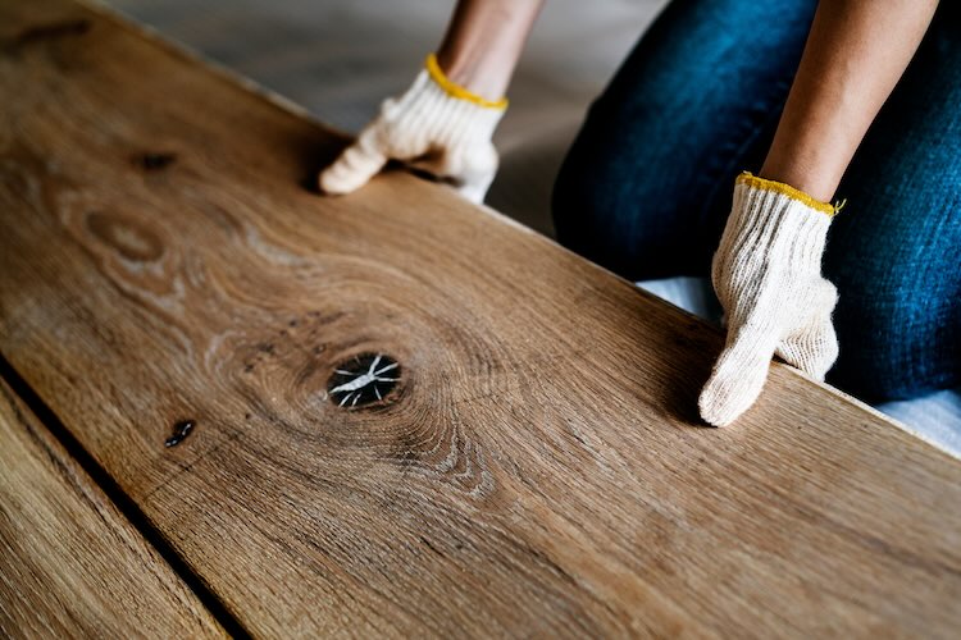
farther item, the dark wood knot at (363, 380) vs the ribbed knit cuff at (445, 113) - The ribbed knit cuff.
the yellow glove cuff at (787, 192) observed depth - 68.1 centimeters.
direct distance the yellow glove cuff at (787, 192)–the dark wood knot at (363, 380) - 31.3 centimeters.
